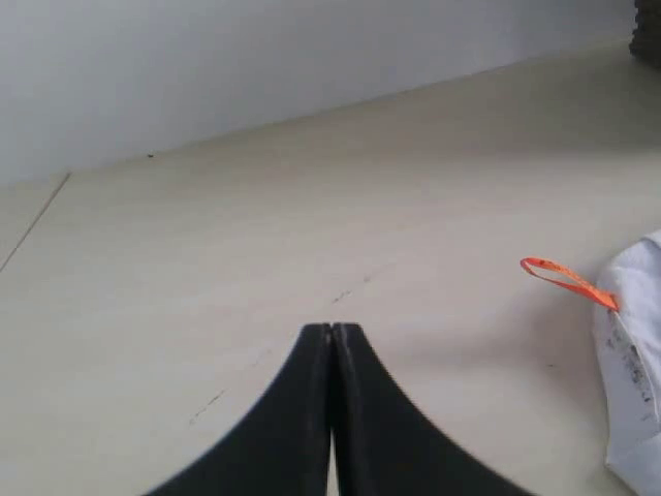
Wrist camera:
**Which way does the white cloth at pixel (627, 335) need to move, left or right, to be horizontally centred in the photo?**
left

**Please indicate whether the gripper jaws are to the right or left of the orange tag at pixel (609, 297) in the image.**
left

